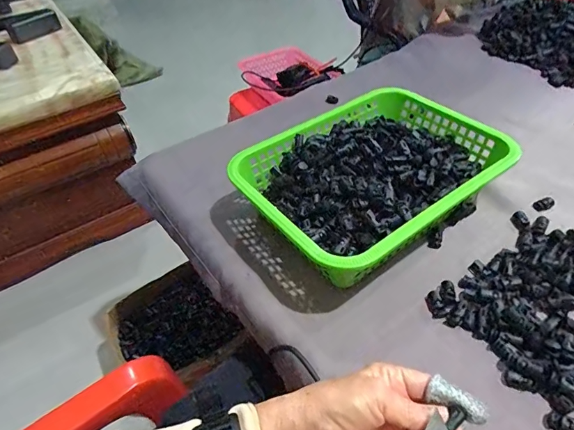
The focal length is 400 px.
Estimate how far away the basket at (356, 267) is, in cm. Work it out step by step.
Opposite edges: (322, 275), (509, 136)
True span ≈ 29.1 cm
Apparent span = √((509 − 322)² + (275 − 136)²) = 233 px
Distance from the camera = focal length × true span ÷ apparent span = 400 × 29.1 ÷ 233 = 50.0 cm
